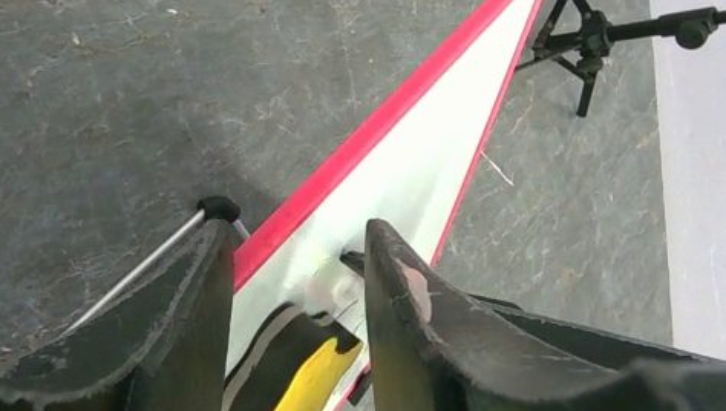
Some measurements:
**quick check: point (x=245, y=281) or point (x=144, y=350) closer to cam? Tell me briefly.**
Point (x=144, y=350), it seems.

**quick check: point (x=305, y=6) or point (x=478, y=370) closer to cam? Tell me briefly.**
Point (x=478, y=370), it seems.

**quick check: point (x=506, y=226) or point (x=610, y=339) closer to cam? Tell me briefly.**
Point (x=610, y=339), it seems.

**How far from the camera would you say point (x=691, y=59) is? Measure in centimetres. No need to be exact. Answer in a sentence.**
It's about 84 cm away.

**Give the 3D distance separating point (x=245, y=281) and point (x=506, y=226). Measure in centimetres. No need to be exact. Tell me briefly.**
Around 47 cm, point to point.

